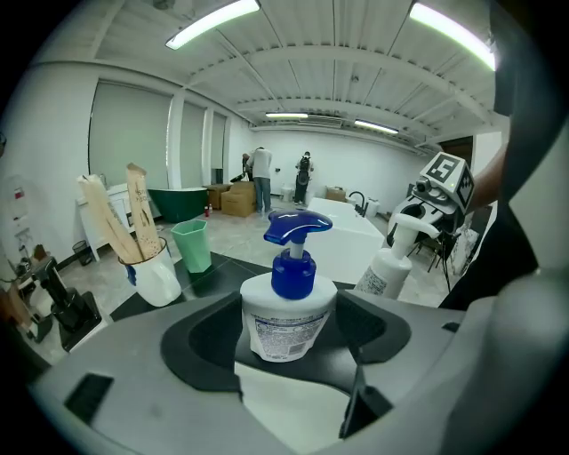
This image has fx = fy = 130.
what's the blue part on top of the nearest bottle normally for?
you press it down to pump out the liquid inside.
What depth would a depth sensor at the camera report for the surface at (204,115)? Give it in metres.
approx. 2.46 m
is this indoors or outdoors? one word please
indoors
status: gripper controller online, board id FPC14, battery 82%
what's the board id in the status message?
it's FPC14
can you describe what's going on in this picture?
a gripper is right up close to a white bottle with a blue pump top, with another pump bottle, a green cup and a white mug holding long wooden-looking pieces nearby. behind them is a bright white room with cardboard boxes and a couple of people standing near the back wall. long lights hang from the ceiling.
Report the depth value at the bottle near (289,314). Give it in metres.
approx. 0.07 m
